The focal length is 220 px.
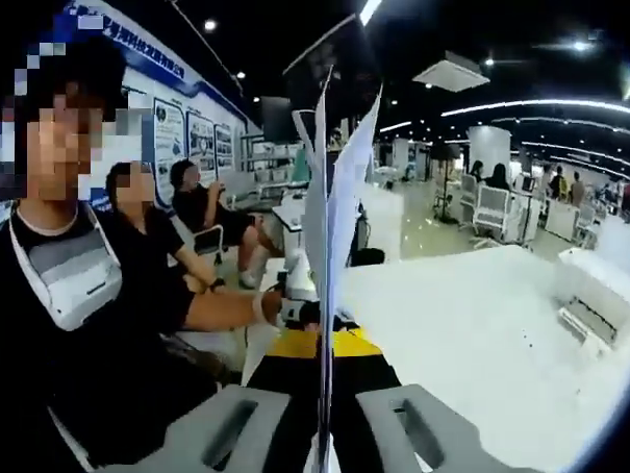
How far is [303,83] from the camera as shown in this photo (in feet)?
2.71

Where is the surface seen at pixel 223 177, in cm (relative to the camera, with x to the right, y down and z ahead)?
(-164.6, -104.7, 361.5)

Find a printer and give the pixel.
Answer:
(599, 294)

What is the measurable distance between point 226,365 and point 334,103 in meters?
0.94

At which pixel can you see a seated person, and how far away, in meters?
(202, 221), 1.726 meters

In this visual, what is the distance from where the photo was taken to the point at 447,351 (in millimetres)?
337

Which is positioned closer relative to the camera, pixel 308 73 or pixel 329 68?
pixel 329 68

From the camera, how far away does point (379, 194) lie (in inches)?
84.49

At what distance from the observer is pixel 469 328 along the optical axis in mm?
380

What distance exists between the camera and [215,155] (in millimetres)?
3173

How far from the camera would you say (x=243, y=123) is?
4.93 metres

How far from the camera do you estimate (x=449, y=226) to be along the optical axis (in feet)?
11.87

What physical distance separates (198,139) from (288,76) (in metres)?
2.23

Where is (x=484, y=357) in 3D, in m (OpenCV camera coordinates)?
(0.333, 0.243, 0.289)

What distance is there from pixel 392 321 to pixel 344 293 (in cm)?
16.2

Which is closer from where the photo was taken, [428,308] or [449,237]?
[428,308]

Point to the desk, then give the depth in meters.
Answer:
[478,325], 0.382 meters

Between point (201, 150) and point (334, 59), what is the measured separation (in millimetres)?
2676

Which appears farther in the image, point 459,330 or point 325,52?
point 325,52

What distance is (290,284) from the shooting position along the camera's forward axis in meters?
0.33
